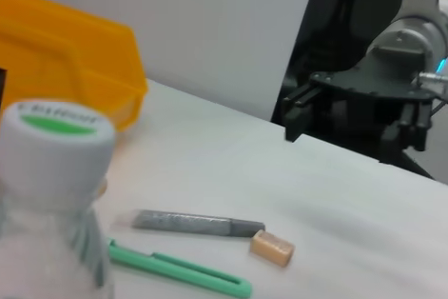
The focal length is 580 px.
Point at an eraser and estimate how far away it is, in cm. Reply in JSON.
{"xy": [273, 247], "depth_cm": 46.6}
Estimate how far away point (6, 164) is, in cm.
15.2
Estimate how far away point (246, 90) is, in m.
0.877
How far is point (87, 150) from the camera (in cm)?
15.1
